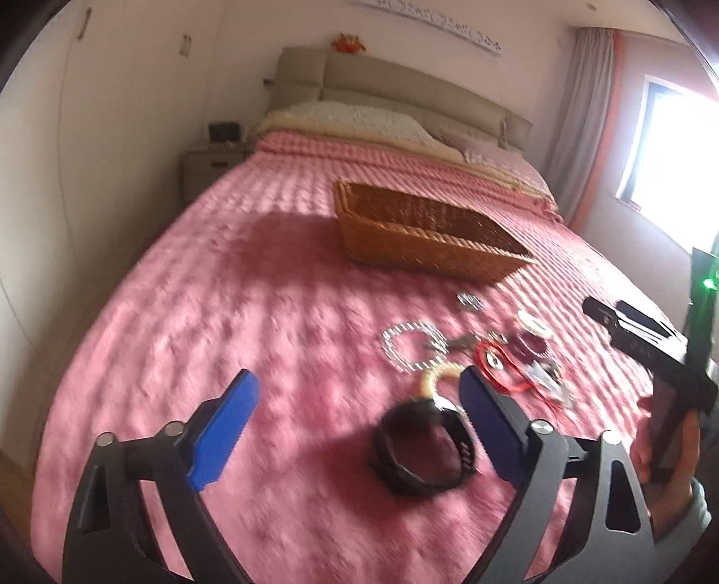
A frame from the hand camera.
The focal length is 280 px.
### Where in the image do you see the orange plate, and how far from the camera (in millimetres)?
I can't find the orange plate in this picture.

